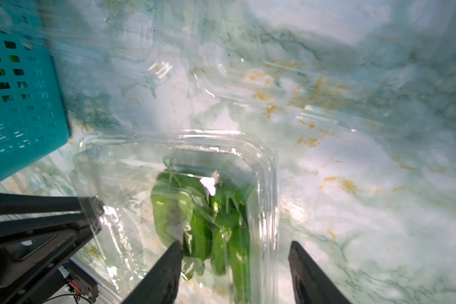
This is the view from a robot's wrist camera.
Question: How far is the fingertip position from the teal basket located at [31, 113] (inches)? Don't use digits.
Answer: nine inches

